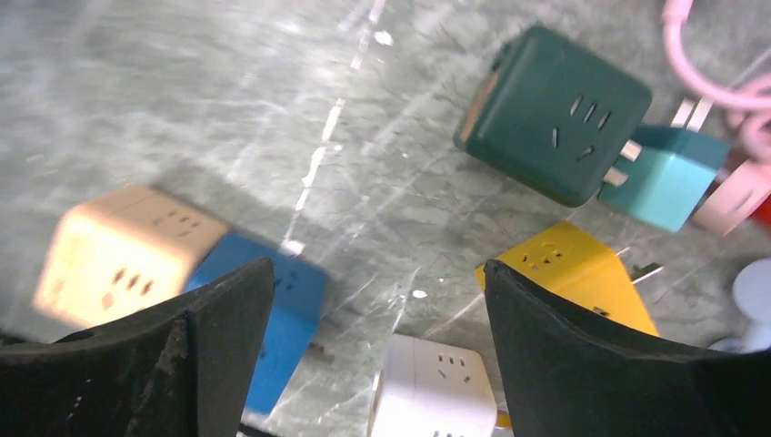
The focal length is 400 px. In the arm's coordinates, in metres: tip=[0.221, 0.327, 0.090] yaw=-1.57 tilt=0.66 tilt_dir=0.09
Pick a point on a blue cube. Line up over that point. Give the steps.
Blue cube: pixel (301, 279)
Going straight down, the gripper lands at: (393, 221)
Error right in the picture ≈ -0.046 m
Error up in the picture ≈ -0.026 m
Picture right, in the arm's axes = (cos(yaw), sin(yaw)) = (cos(-1.57), sin(-1.57)) = (0.001, -1.000)
Picture up, in the arm's axes = (-sin(yaw), cos(yaw)) = (1.000, 0.001)
Move = error right × picture right + error up × picture up = -0.046 × (0.001, -1.000) + (-0.026) × (1.000, 0.001) = (-0.026, 0.046) m
Target = tip + move = (0.221, 0.327) + (-0.026, 0.046) = (0.195, 0.373) m
Length of the move = √((-0.026)² + 0.046²) = 0.053 m
Lined up before moving (within 0.02 m)? 0.053 ≥ 0.02, so no
